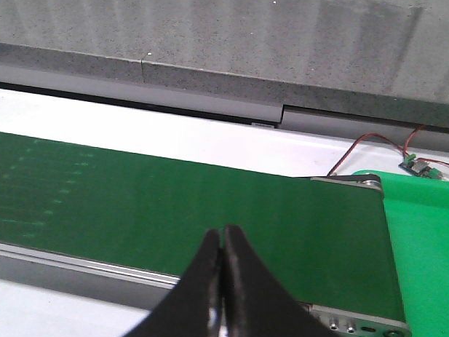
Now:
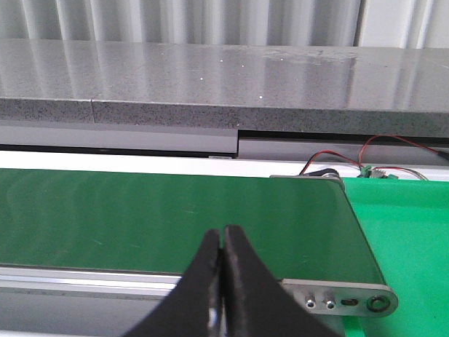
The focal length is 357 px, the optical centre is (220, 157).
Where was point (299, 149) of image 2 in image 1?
[344, 126]
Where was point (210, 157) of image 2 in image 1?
[253, 124]
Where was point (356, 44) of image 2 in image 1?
out of view
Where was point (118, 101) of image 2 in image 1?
[168, 64]
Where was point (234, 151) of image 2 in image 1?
[278, 120]
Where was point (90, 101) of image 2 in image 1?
[140, 62]
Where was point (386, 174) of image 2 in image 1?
[430, 166]
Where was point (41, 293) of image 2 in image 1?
[107, 279]
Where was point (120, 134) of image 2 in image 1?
[167, 93]
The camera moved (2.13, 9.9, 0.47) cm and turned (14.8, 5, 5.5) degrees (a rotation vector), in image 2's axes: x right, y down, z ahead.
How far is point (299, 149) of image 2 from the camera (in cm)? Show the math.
Same point in image 1: (344, 126)
Lens distortion: small
Corrected for the turn = (344, 126) rotated by (-14.8, -5, -5.5) degrees = (312, 208)
Shift in y = 208 - 149 = 59 px
Pixels from centre = 208 - 157 = 51 px
Depth = (focal length * move down - pixels from centre * move ahead) / shift = (357 * 9.9 - 51 * 0.47) / 59 = (3534.3 - 23.97) / 59 = 3510.33 / 59 = 59.5 cm
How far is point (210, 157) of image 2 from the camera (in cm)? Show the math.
Same point in image 1: (253, 124)
Lens distortion: small
Corrected for the turn = (253, 124) rotated by (-14.8, -5, -5.5) degrees = (223, 215)
Shift in y = 215 - 157 = 58 px
Pixels from centre = 215 - 157 = 58 px
Depth = (focal length * move down - pixels from centre * move ahead) / shift = (357 * 9.9 - 58 * 0.47) / 58 = (3534.3 - 27.26) / 58 = 3507.04 / 58 = 60.5 cm
